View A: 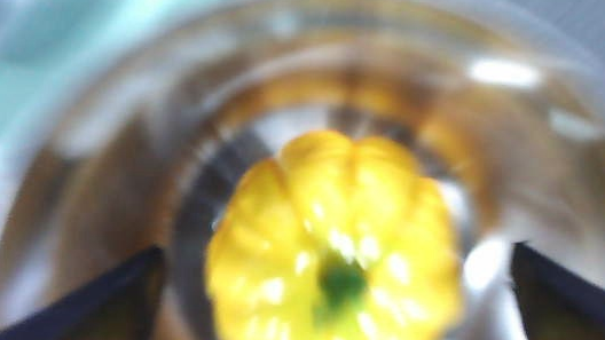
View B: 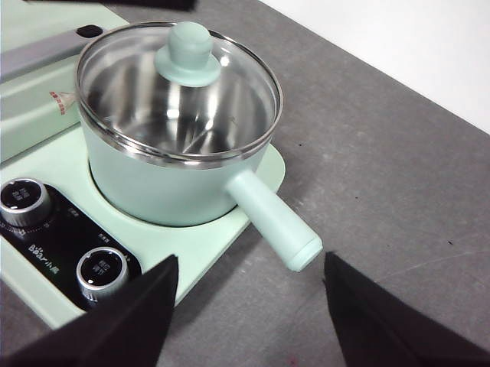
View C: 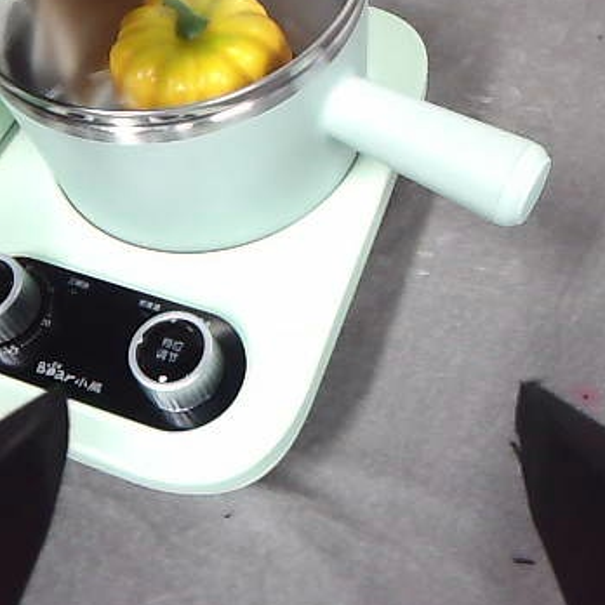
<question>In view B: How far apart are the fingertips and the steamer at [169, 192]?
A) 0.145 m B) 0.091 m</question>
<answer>A</answer>
